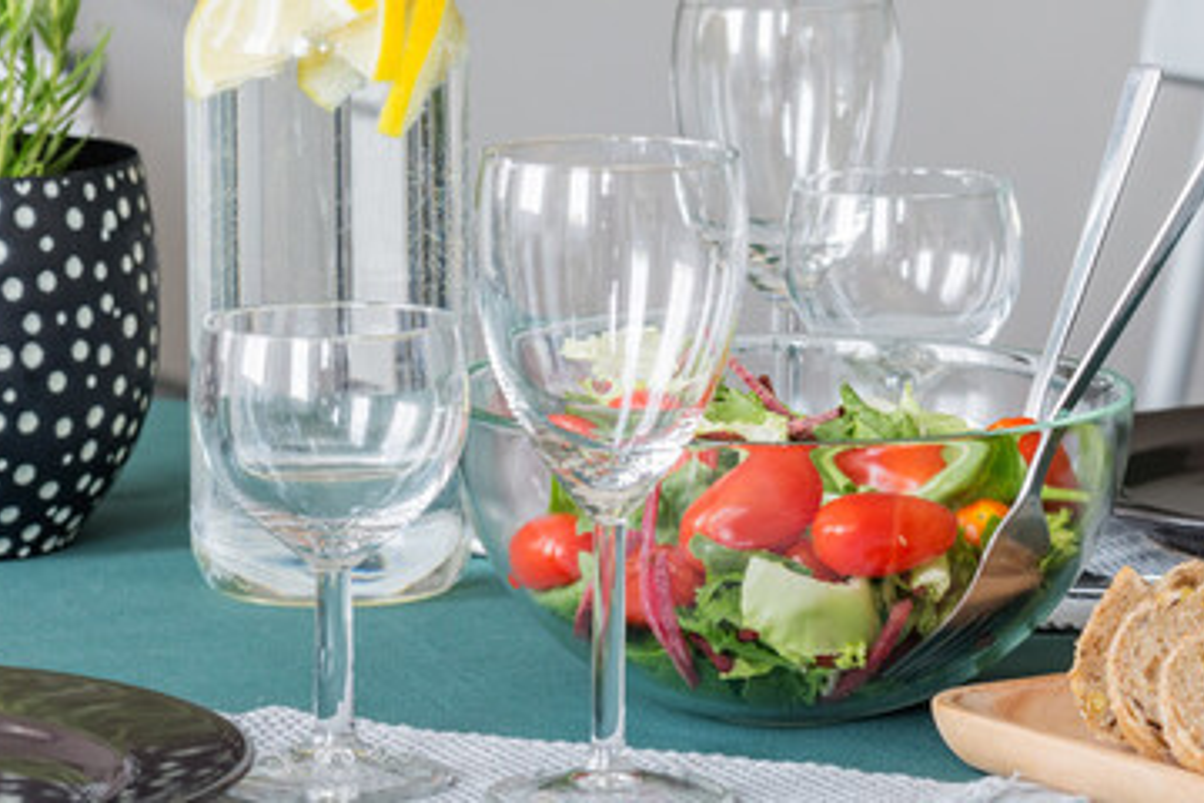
The length of the glass salad bowl at pixel (817, 523) is about 0.21 m.
Along the camera's viewing axis, the glass salad bowl at pixel (817, 523) is 1.42 m out.
The metal serving utensil at pixel (1028, 516) sits 1.47 m from the camera.
From the glass salad bowl at pixel (817, 523) to the metal serving utensil at pixel (1028, 516) it is 0.09 m.
